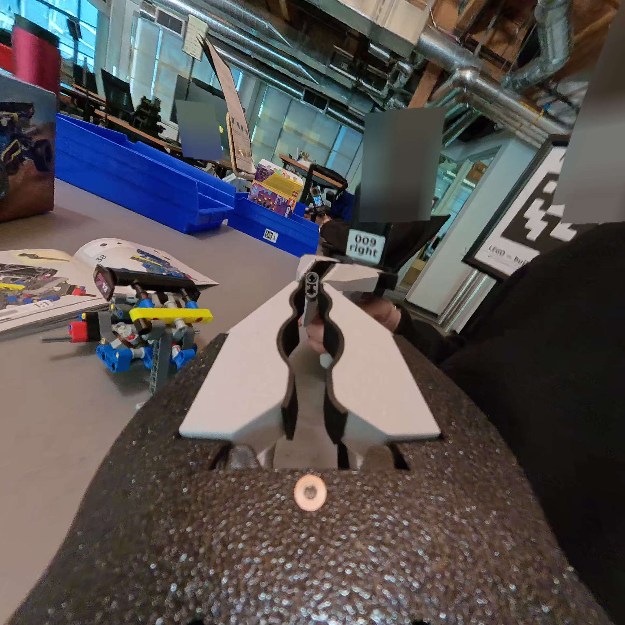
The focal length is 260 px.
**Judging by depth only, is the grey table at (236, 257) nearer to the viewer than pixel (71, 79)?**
Yep.

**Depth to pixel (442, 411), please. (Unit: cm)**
Approx. 7 centimeters.

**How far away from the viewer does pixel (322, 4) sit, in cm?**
Approx. 280 centimeters.

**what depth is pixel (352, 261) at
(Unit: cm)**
Approx. 25 centimeters.

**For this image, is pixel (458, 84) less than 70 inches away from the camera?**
Nope.

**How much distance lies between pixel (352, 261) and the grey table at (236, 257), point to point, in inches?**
Approx. 13 inches.

